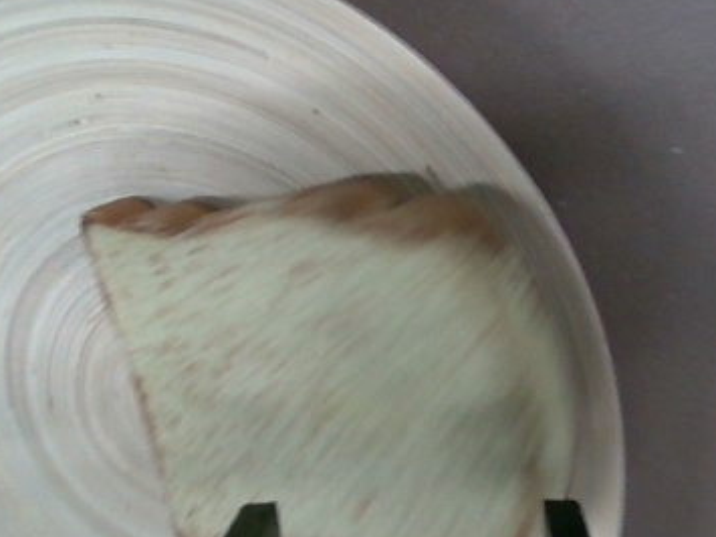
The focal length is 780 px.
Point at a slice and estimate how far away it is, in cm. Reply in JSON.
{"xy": [345, 352], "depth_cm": 20.5}
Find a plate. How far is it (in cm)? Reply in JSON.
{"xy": [27, 77], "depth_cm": 22.9}
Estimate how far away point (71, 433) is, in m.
0.28
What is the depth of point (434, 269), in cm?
19.7
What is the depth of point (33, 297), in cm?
26.7
